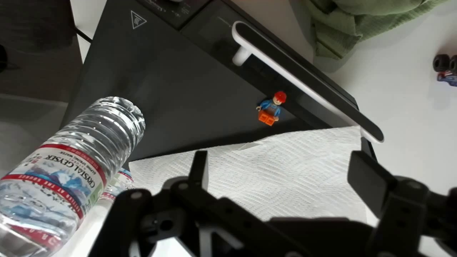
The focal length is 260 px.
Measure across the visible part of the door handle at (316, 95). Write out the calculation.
True size: about 19.1 cm
Edge pixels: (234, 39), (382, 141)
Size in pixels = sqrt((382 - 234)^2 + (141 - 39)^2) = 180 px
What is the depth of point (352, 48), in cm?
40.7
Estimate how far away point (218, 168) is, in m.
0.330
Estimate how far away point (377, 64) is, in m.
0.440
